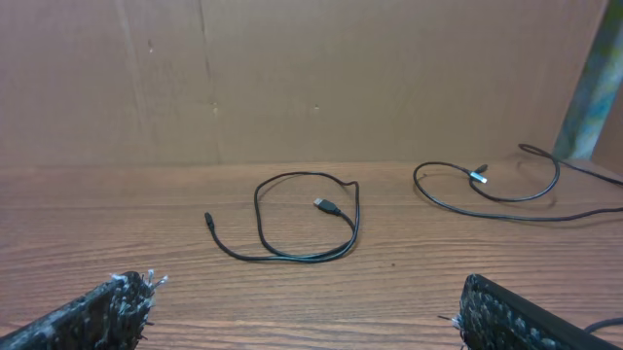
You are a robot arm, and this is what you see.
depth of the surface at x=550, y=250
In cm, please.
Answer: 38.2 centimeters.
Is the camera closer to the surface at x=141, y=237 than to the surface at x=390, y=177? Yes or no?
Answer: Yes.
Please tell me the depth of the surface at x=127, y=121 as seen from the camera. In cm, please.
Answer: 61.1 centimeters.
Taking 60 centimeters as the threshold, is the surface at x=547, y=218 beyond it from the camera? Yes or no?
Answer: No.
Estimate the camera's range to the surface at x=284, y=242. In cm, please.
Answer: 40.8 centimeters.
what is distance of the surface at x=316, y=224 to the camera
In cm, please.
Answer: 44.5 centimeters.
